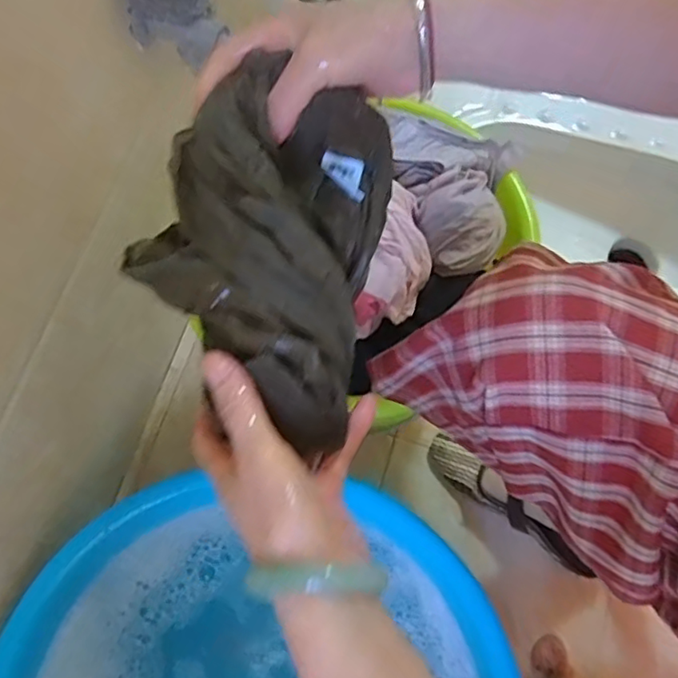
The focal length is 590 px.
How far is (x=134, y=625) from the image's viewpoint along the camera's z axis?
60.2 centimetres

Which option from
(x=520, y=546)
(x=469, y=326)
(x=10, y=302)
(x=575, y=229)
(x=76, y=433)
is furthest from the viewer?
(x=575, y=229)

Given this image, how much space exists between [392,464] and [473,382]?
1.398ft

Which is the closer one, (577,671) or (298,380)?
(298,380)

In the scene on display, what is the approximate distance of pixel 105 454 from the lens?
710mm

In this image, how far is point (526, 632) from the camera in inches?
27.44

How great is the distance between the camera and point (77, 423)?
64.2 cm

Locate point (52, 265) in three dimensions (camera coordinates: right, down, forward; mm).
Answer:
(-239, -62, 499)

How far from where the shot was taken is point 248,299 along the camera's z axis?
1.017 ft

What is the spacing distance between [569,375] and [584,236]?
0.802 m

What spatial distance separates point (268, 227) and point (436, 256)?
224 millimetres

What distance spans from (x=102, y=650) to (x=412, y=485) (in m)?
0.386

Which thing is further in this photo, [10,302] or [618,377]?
[10,302]

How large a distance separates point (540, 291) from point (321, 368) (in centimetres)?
12.8

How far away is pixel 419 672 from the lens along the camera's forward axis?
0.257 meters

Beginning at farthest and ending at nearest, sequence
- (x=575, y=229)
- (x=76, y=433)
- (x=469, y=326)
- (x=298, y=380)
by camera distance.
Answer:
(x=575, y=229)
(x=76, y=433)
(x=469, y=326)
(x=298, y=380)

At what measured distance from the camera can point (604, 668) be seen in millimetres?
675

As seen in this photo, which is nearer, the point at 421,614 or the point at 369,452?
the point at 421,614

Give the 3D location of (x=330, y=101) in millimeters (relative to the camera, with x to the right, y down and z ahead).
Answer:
(-5, -141, 356)

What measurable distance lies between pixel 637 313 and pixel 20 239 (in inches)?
17.77

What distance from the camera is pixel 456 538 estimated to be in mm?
734

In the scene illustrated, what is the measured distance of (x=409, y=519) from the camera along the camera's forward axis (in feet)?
1.898

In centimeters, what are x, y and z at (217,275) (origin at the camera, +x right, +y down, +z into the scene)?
(-6.4, -3.3, 31.3)
